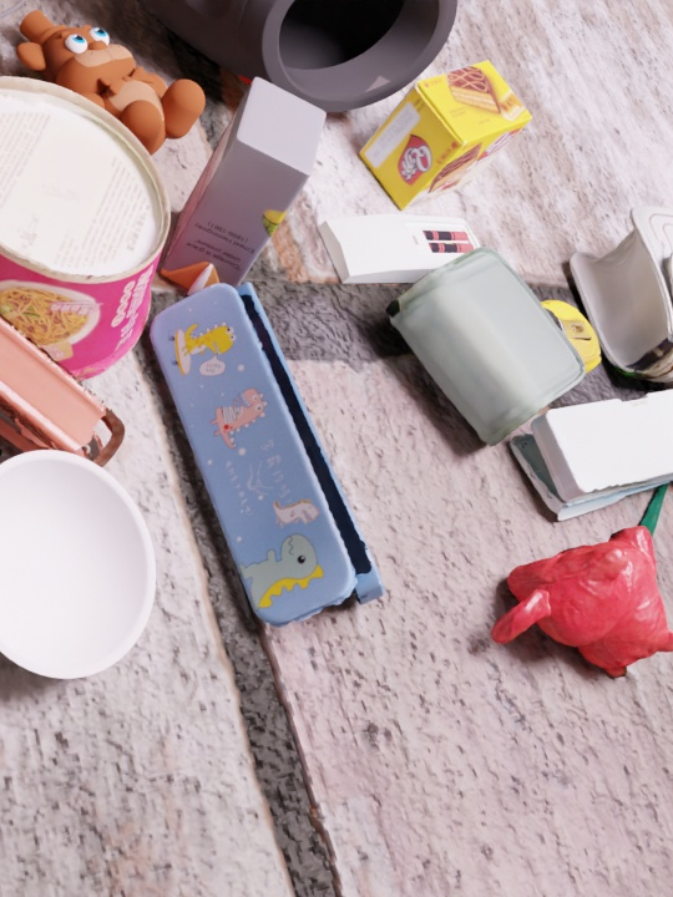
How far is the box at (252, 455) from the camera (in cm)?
68.5
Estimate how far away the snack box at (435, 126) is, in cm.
89.8
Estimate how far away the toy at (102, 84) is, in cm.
74.3
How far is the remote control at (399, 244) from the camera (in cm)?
85.6
